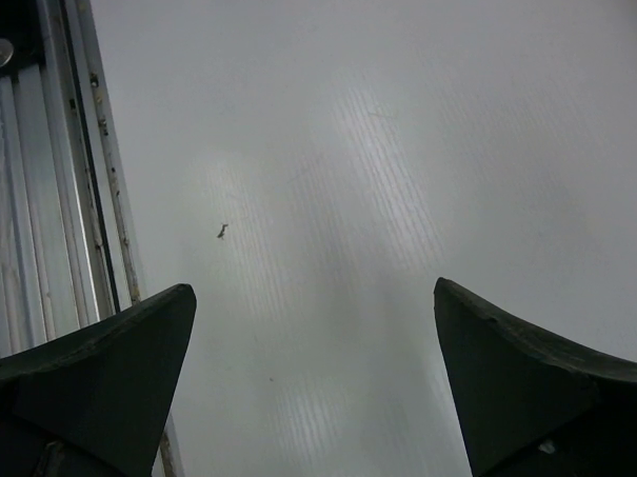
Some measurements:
Find the depth of the point at column 102, row 341. In metres, please.
=> 0.093
Which is nearer to the camera, would you say: the point at column 158, row 223 or the point at column 499, row 265?
=> point at column 499, row 265
I need to know: is the point at column 515, row 170 over 0.1 metres from the camera?
=> Yes
please estimate depth for the point at column 384, row 174
In metres, please.
=> 0.304
